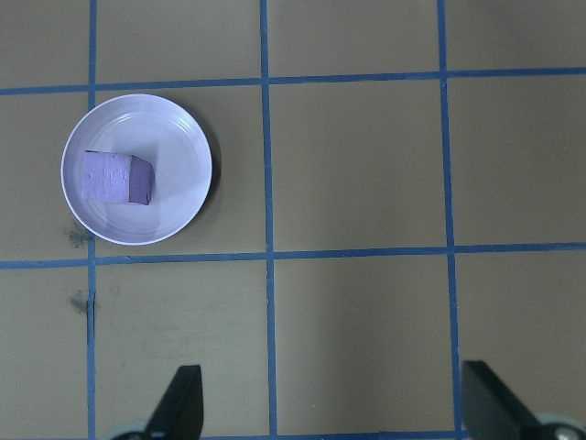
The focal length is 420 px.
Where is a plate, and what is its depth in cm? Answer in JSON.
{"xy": [149, 127], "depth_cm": 57.7}
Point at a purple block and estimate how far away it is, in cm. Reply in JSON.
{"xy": [114, 178], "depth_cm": 50.9}
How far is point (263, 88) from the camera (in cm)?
58.1
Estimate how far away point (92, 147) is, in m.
0.57
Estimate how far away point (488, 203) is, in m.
0.56
